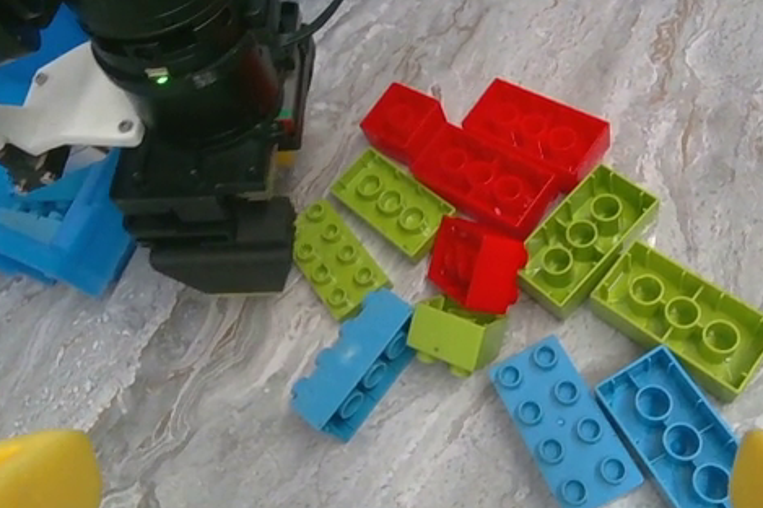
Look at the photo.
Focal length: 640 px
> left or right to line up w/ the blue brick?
Right
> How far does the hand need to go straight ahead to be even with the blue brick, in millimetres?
Approx. 118 millimetres
